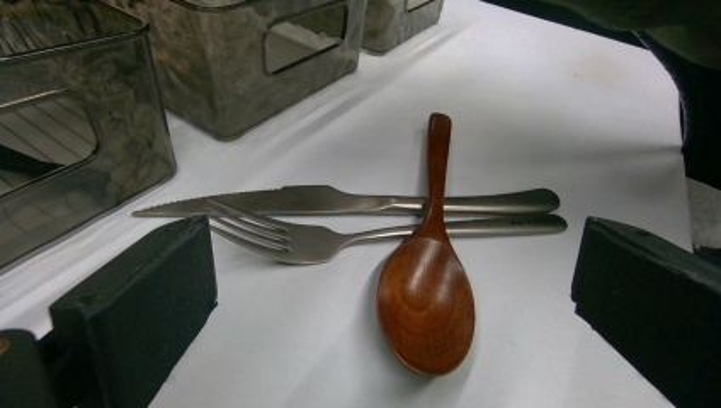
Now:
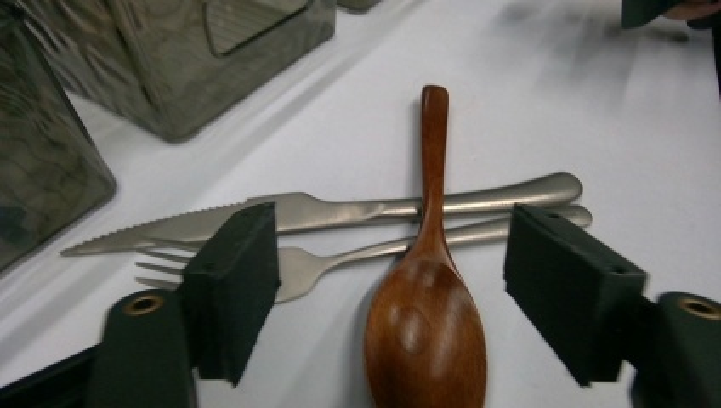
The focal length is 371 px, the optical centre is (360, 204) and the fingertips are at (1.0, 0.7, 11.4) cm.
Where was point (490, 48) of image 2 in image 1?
[487, 88]
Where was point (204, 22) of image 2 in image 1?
[263, 47]
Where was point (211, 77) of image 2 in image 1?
[260, 90]
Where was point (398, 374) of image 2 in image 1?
[404, 322]
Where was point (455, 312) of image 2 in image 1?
[451, 282]
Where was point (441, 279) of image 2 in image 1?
[440, 254]
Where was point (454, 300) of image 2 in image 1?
[451, 274]
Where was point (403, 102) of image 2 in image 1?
[413, 125]
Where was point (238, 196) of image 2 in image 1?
[275, 184]
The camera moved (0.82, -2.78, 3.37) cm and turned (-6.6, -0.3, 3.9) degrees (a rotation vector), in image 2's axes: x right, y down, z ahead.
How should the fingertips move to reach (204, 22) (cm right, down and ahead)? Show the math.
Same point in image 1: (263, 47)
Lens distortion: small
Corrected for the turn = (263, 47) rotated by (6.6, 0.3, -3.9) degrees = (247, 2)
Parallax in x = 247 - 204 = 43 px
Pixels from centre = 247 - 360 = -113 px
Depth = (focal length × move right - pixels from centre × move ahead) / parallax = (371 × 0.82 - (-113) × 3.37) / 43 = (304.22 - (-380.81)) / 43 = 685.03 / 43 = 15.9 cm
Right of the camera = (x - centre x) × depth / focal length = (204 - 360) × 15.9 / 371 = -6.7 cm
Down from the camera = (y - centre y) × depth / focal length = (22 - 204) × 15.9 / 371 = -7.8 cm
From the fingertips = (right, down, depth) - fingertips = (-6.7, -7.8, 15.9) - (1.0, 0.7, 11.4) = (-7.7, -8.5, 4.5) cm
Would closing now pinch that exact spot? no
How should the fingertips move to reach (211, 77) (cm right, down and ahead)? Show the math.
Same point in image 1: (260, 90)
Lens distortion: small
Corrected for the turn = (260, 90) rotated by (6.6, 0.3, -3.9) degrees = (249, 49)
Parallax in x = 249 - 211 = 38 px
Pixels from centre = 249 - 360 = -111 px
Depth = (focal length × move right - pixels from centre × move ahead) / parallax = (371 × 0.82 - (-111) × 3.37) / 38 = (304.22 - (-374.07)) / 38 = 678.29 / 38 = 17.8 cm
Right of the camera = (x - centre x) × depth / focal length = (211 - 360) × 17.8 / 371 = -7.1 cm
Down from the camera = (y - centre y) × depth / focal length = (77 - 204) × 17.8 / 371 = -6.1 cm
From the fingertips = (right, down, depth) - fingertips = (-7.1, -6.1, 17.8) - (1.0, 0.7, 11.4) = (-8.1, -6.8, 6.4) cm
Would closing now pinch that exact spot? no
